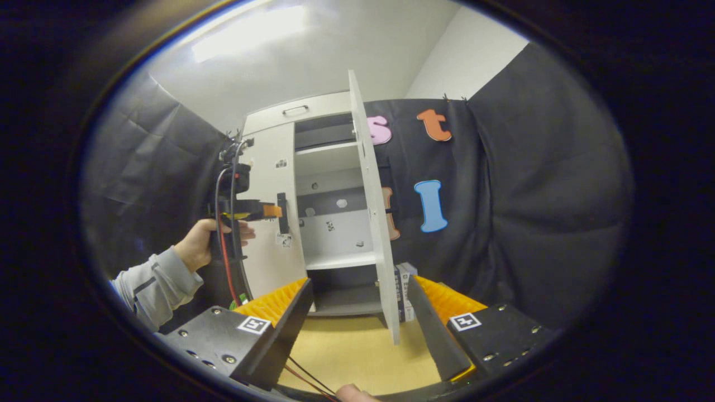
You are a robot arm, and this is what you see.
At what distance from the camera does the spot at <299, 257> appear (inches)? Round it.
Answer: Estimated at 21 inches.
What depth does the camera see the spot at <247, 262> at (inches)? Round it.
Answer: Its depth is about 21 inches.
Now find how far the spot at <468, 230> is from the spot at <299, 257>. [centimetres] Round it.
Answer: Straight line: 88 centimetres.
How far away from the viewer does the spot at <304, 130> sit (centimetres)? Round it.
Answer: Somewhere near 69 centimetres.
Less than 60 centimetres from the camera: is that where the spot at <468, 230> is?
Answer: No
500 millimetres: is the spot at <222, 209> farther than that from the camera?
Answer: No
